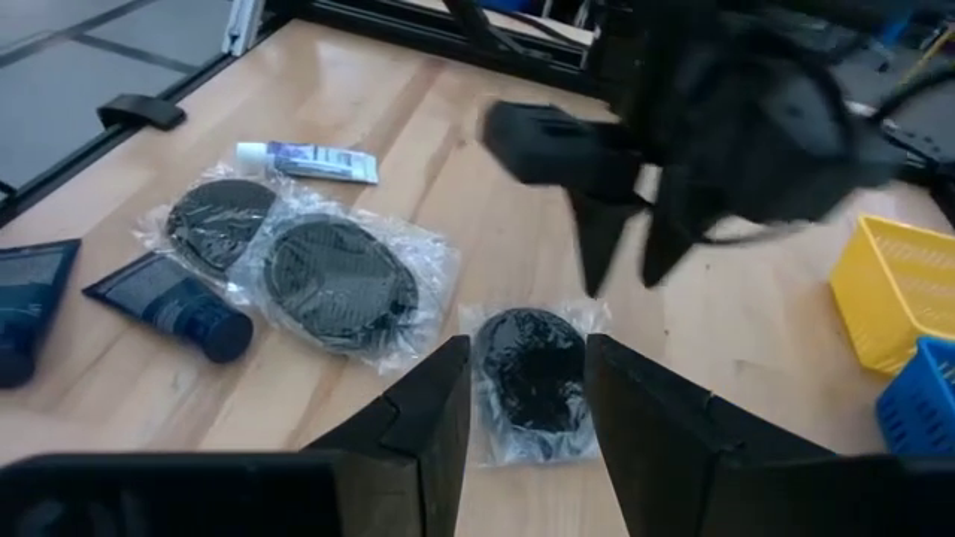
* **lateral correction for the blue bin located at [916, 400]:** 9.3 inches to the right
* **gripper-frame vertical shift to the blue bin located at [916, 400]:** 4.2 inches down
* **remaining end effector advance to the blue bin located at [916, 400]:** 5.2 inches
